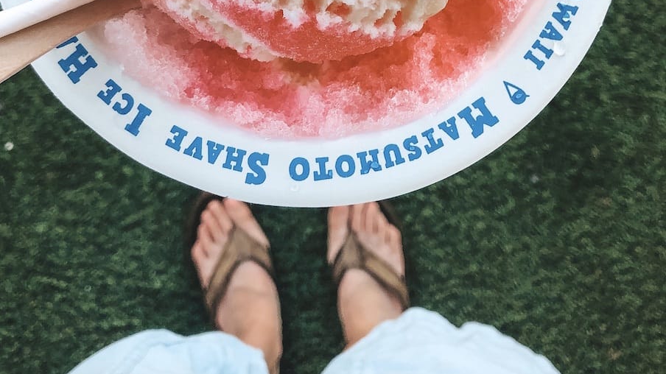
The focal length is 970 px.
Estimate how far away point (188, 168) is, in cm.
88.0
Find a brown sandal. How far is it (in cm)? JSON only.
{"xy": [228, 258], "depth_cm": 128.1}
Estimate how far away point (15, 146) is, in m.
1.212
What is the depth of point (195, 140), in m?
0.882
